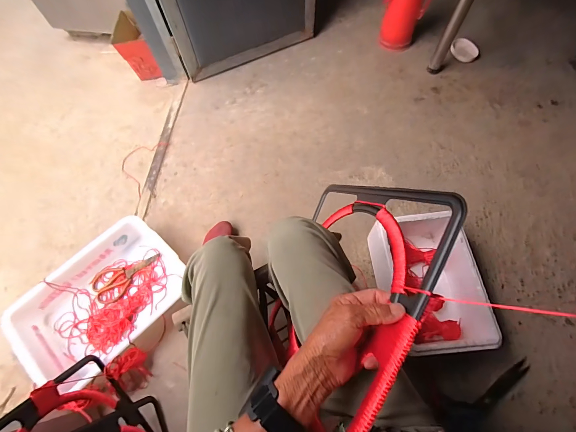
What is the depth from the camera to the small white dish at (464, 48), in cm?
122.4
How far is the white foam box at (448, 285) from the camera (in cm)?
76.8
